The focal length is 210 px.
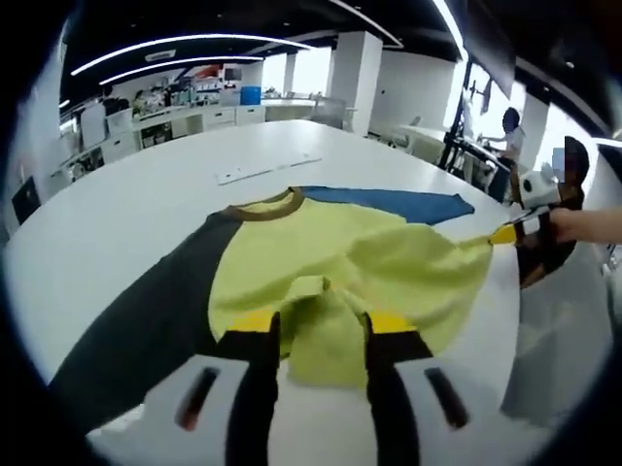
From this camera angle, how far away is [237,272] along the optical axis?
21.4cm

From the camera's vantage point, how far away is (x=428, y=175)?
595mm

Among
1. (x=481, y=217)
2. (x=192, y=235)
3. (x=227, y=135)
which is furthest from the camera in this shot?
(x=227, y=135)

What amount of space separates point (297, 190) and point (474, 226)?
40.4cm

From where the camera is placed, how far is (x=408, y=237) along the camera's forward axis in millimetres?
233

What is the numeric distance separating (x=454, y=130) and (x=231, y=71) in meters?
5.423

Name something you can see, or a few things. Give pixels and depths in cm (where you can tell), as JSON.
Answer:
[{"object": "bench", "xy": [126, 193]}, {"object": "shirt", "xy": [330, 268], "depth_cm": 22.7}]

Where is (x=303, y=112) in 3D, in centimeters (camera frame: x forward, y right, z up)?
(280.8, -24.8, 179.3)

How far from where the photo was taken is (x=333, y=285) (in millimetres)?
198

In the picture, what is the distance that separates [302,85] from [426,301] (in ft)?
22.588

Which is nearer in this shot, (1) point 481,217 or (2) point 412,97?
(1) point 481,217

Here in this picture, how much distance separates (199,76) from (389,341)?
7640mm

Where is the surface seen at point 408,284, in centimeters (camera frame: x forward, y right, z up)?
(22.4, 10.7, -6.9)

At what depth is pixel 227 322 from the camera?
162 millimetres

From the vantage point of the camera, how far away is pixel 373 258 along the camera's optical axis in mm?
234

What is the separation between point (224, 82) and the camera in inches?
148.49

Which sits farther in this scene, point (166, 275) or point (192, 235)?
point (192, 235)

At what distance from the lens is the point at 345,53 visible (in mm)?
3304
